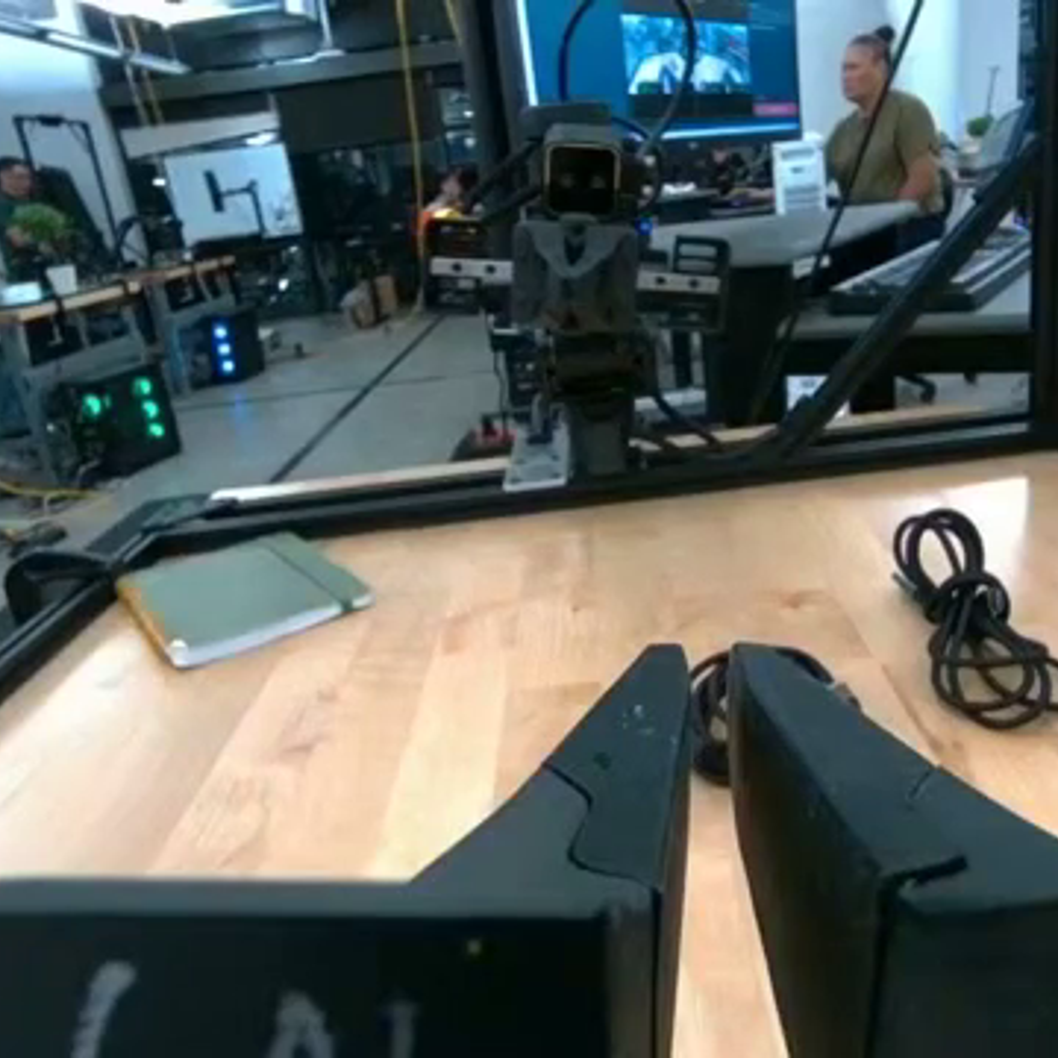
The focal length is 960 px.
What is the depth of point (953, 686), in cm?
44.2
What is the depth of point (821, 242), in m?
1.096
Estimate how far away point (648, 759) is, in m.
0.076
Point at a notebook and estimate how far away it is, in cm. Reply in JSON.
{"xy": [242, 598], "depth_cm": 64.0}
